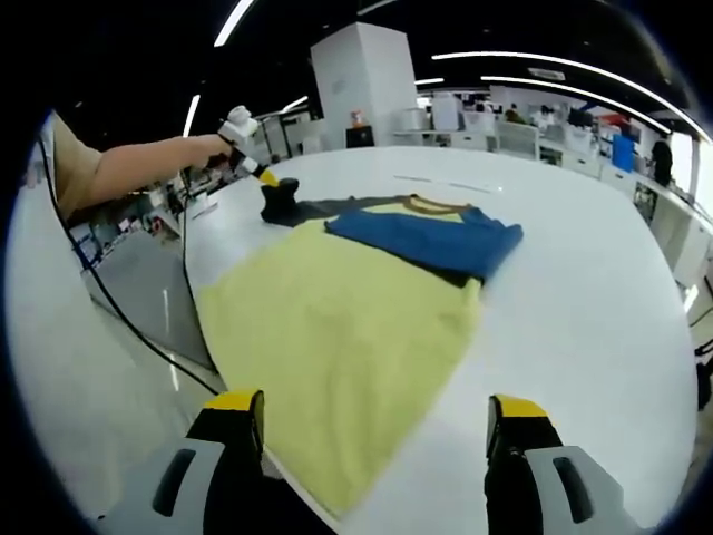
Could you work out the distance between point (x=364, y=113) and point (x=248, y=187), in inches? About 90.1 in.
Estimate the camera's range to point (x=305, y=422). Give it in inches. About 5.8 in.
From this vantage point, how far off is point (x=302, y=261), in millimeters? About 324 mm.
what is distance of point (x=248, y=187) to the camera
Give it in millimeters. About 1013 mm.
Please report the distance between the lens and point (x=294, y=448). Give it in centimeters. About 13.0 cm.
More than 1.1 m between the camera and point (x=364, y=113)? Yep.
